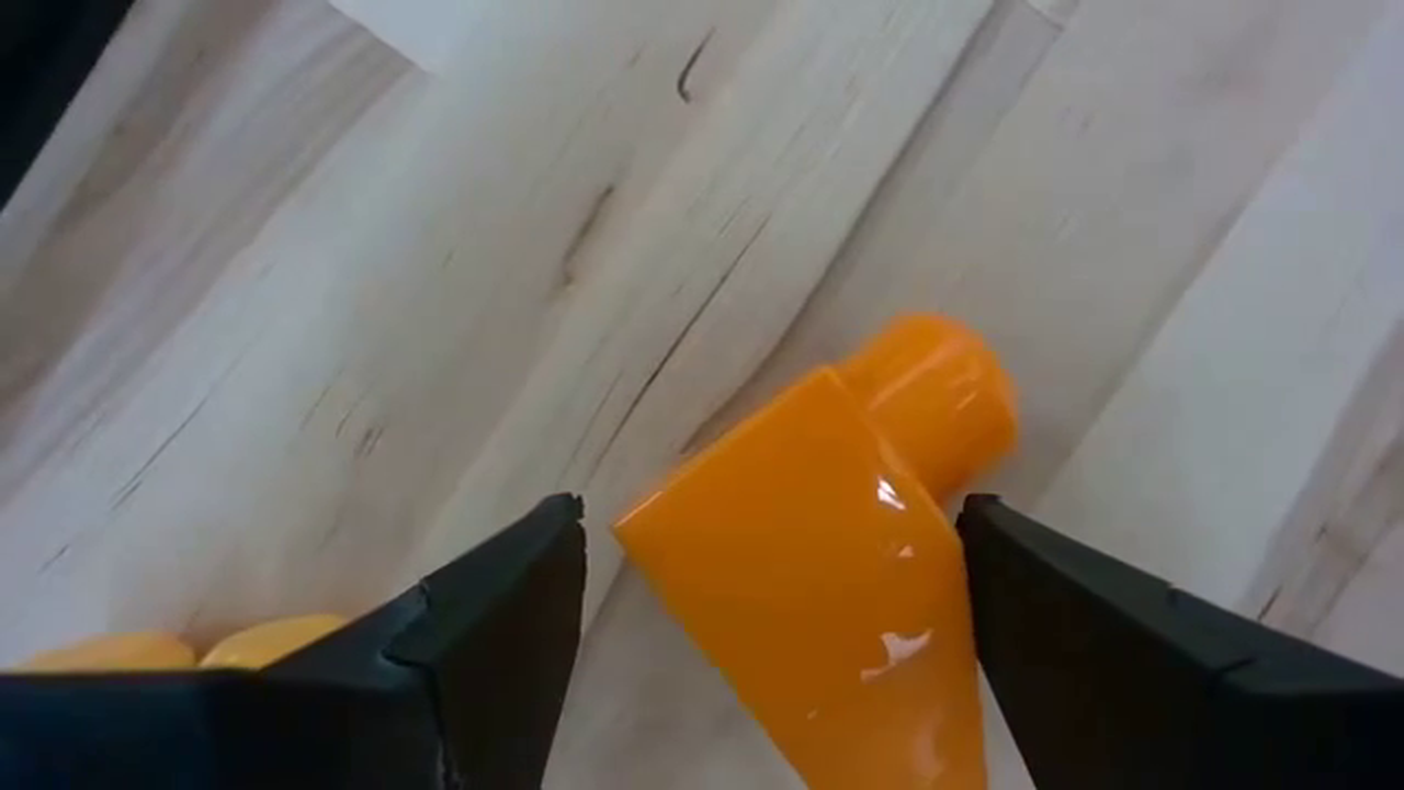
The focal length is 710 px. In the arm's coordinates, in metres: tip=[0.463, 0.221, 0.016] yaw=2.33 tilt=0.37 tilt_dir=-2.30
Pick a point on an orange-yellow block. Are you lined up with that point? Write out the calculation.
Orange-yellow block: pixel (845, 538)
Going straight down, the gripper lands at: (774, 526)
Offset right in the picture ≈ 0.008 m
Offset up in the picture ≈ 0.000 m
Picture right, in the arm's axes = (cos(yaw), sin(yaw)) = (cos(2.33), sin(2.33)) = (-0.688, 0.725)
Picture up, in the arm's axes = (-sin(yaw), cos(yaw)) = (-0.725, -0.688)
Move = offset right * picture right + offset up * picture up = 0.008 * (-0.688, 0.725) + 0.000 * (-0.725, -0.688) = (-0.006, 0.006) m
Target = tip + move = (0.463, 0.221) + (-0.006, 0.006) = (0.457, 0.227) m
Length of the move = sqrt((-0.006)^2 + 0.006^2) = 0.008 m
Lined up (within 0.02 m)? 0.008 < 0.02, so yes
